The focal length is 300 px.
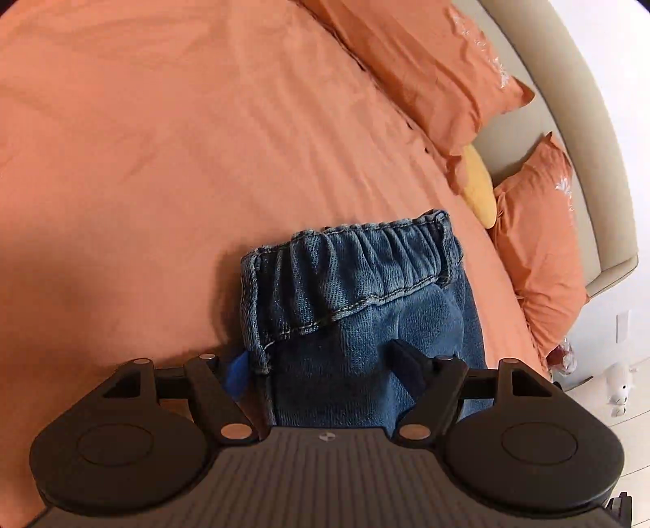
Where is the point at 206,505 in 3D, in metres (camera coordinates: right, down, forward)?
(-0.020, 0.041, 0.038)

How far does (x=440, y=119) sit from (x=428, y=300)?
0.528 m

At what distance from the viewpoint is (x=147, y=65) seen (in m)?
0.140

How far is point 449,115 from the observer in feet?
1.722

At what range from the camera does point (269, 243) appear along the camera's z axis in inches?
6.75

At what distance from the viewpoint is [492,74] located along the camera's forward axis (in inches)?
19.52

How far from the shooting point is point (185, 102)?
0.158 meters

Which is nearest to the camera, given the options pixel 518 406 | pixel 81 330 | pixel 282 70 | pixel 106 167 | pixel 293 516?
pixel 293 516

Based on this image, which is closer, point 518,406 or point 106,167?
point 518,406

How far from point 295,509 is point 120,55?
239 mm

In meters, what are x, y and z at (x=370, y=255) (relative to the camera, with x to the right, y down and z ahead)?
(0.023, -0.008, 0.147)

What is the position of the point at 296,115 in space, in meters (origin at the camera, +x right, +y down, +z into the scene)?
(-0.025, -0.139, 0.244)

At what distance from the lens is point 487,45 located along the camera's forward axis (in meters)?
0.478

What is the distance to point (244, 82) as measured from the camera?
0.682ft

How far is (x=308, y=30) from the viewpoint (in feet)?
1.218

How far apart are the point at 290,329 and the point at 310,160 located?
155 millimetres

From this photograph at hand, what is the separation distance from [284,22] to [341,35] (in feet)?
0.661

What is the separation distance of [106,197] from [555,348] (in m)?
1.346

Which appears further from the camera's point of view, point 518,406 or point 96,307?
point 96,307

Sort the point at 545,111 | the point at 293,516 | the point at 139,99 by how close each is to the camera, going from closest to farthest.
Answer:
the point at 293,516
the point at 139,99
the point at 545,111

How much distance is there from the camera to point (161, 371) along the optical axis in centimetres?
8.6

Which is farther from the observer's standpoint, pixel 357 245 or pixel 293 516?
pixel 357 245

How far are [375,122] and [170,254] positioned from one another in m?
0.368
